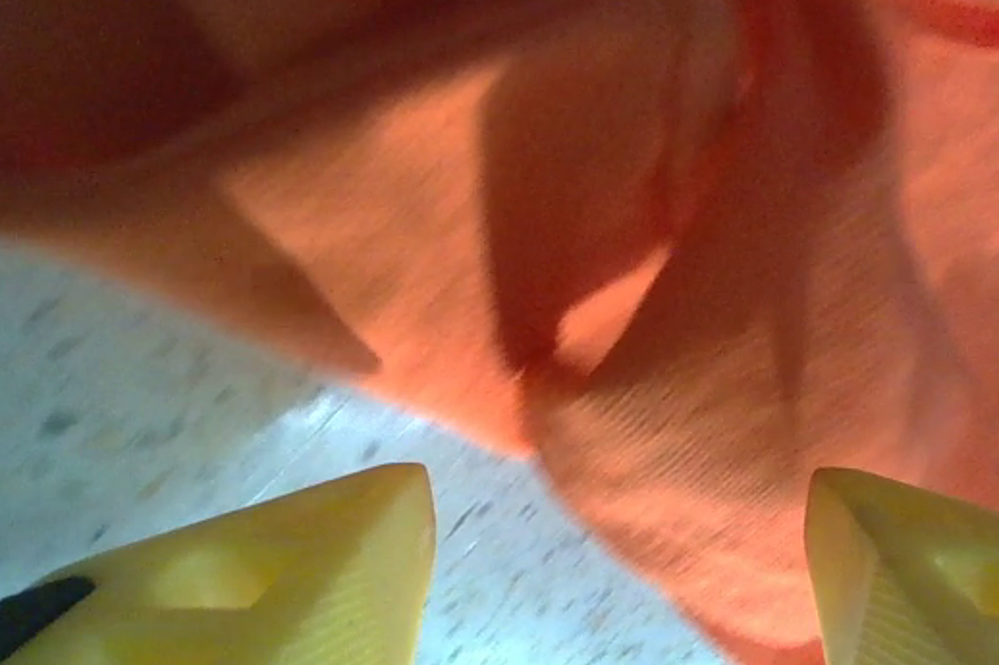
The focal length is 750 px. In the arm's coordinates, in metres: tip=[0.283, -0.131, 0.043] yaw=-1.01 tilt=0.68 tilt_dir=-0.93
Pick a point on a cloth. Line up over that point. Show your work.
Cloth: pixel (610, 263)
Spot straight below the gripper: (552, 447)
Error right in the picture: about 0.016 m
Error up in the picture: about 0.021 m
Picture right, in the arm's axes = (cos(yaw), sin(yaw)) = (cos(-1.01), sin(-1.01)) = (0.532, -0.847)
Picture up, in the arm's axes = (-sin(yaw), cos(yaw)) = (0.847, 0.532)
Move = error right * picture right + error up * picture up = 0.016 * (0.532, -0.847) + 0.021 * (0.847, 0.532) = (0.026, -0.002) m
Target = tip + move = (0.283, -0.131) + (0.026, -0.002) = (0.309, -0.133) m
Length of the move = sqrt(0.026^2 + (-0.002)^2) = 0.026 m
Lined up before moving (within 0.02 m)? 0.026 >= 0.02, so no
